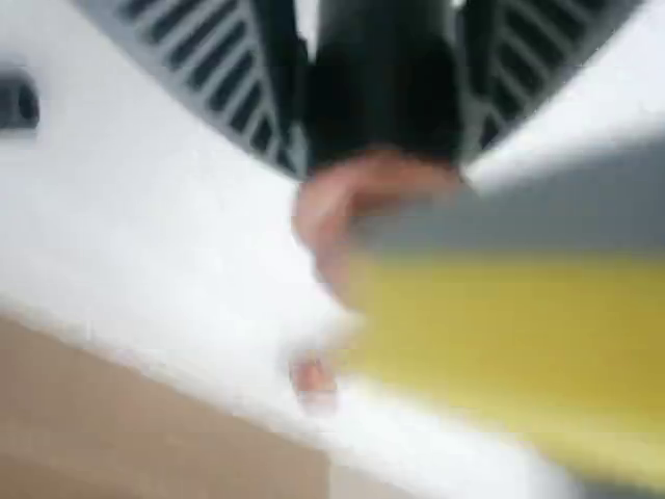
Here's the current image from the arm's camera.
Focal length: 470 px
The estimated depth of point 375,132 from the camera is 85 mm.
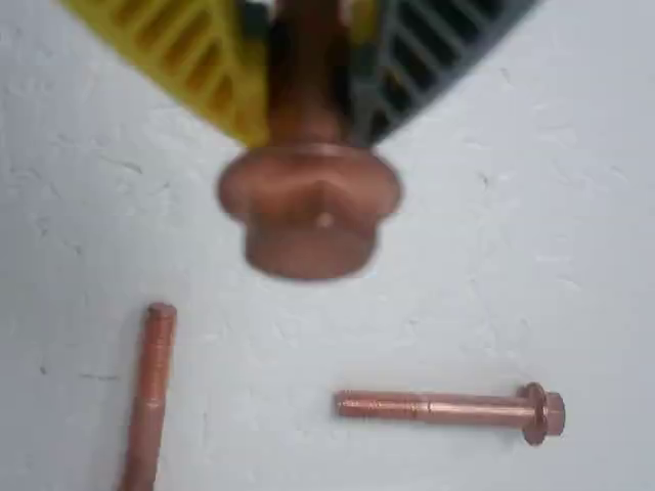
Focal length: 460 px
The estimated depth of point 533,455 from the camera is 210 mm.
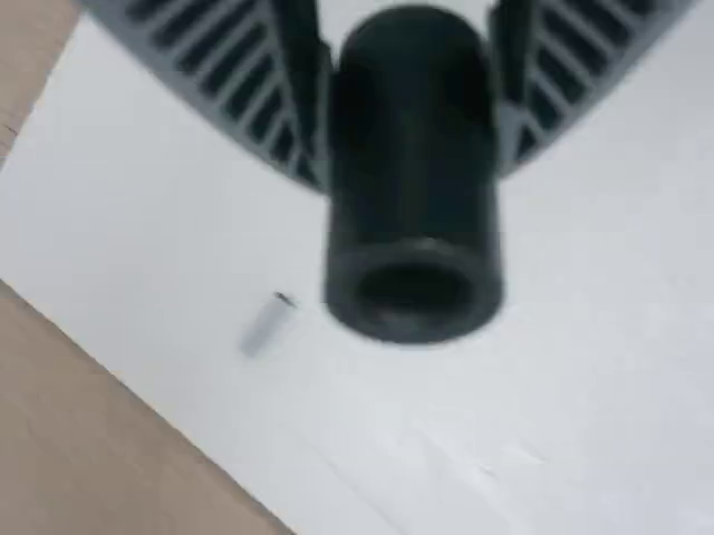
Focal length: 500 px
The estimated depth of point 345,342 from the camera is 327 mm.
